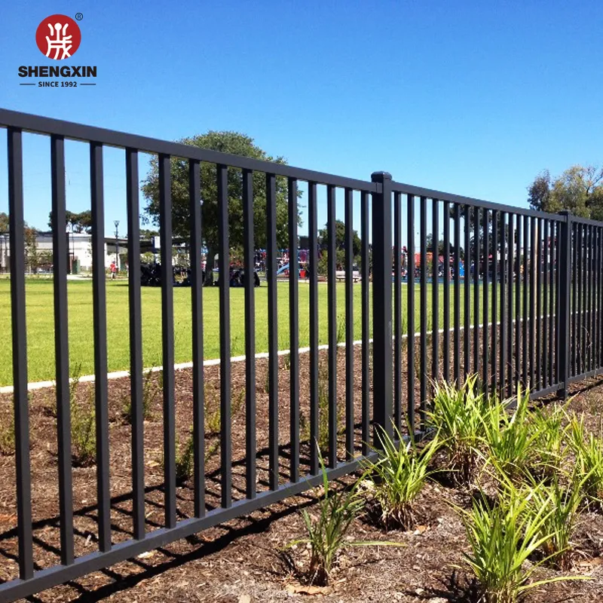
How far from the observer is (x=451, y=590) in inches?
107

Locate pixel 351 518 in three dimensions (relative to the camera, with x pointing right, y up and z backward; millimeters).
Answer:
(224, -974, -2967)

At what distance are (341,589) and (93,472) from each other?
1.85 m

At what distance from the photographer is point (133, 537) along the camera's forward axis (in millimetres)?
2834

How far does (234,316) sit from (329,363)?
11.1 meters

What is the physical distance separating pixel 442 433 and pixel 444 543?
1.06 metres

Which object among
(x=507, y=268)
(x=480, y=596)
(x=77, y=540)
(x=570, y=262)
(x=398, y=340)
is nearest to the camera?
(x=480, y=596)

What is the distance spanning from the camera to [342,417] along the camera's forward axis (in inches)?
210

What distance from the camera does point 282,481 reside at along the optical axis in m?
3.85

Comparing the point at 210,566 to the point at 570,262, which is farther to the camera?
the point at 570,262

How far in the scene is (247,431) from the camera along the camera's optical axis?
124 inches

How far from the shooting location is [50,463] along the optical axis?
4105 millimetres

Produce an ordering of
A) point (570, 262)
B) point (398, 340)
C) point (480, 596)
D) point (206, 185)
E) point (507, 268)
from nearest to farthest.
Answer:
point (480, 596), point (398, 340), point (507, 268), point (570, 262), point (206, 185)

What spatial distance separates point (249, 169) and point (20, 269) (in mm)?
1238

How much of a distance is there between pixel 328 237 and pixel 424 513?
5.15 feet

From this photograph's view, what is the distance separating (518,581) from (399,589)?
1.56 feet

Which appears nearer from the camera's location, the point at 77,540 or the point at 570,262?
the point at 77,540

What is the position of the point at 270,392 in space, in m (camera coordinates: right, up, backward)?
(-0.16, -0.45, -3.31)

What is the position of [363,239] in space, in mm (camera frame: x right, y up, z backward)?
(366, 366, -3900)

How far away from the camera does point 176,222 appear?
28453 mm

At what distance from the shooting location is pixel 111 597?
2.64 metres

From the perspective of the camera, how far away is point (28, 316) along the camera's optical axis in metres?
14.9

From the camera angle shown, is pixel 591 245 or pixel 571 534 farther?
pixel 591 245
